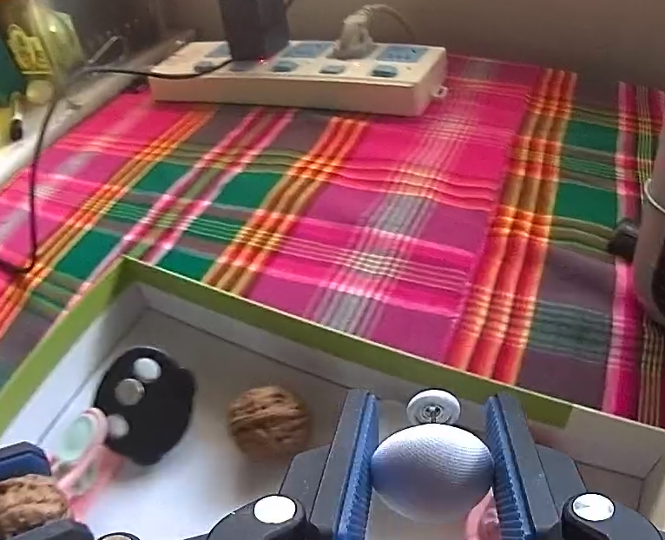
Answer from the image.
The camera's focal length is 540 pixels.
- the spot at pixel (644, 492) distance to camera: 14.7 centimeters.
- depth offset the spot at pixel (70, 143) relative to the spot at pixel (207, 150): 5.6 centimeters.
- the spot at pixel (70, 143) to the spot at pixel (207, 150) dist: 15.6 centimeters.
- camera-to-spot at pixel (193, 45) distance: 47.3 centimeters.
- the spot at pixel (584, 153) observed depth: 30.4 centimeters.
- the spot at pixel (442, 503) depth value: 9.9 centimeters.
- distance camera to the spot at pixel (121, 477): 19.4 centimeters.
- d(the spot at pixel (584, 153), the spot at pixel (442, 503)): 27.4 centimeters.
